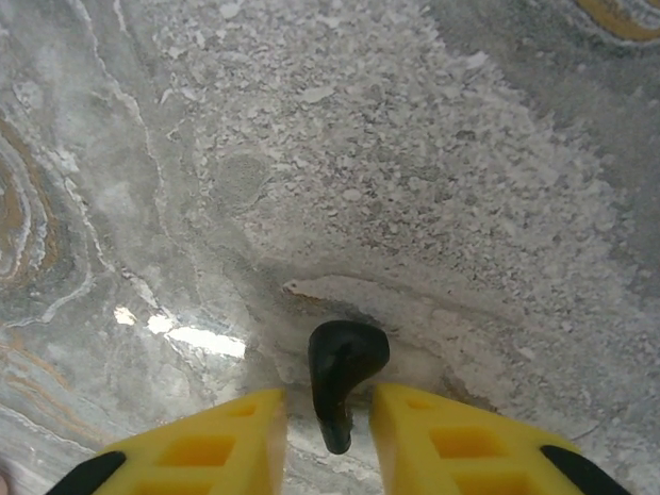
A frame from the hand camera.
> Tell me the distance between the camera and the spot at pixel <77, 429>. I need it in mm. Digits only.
109
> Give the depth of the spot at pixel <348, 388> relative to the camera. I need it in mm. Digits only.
87
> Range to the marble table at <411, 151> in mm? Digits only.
80
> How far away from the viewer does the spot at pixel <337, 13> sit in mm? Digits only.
76
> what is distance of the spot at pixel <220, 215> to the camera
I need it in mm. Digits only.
89
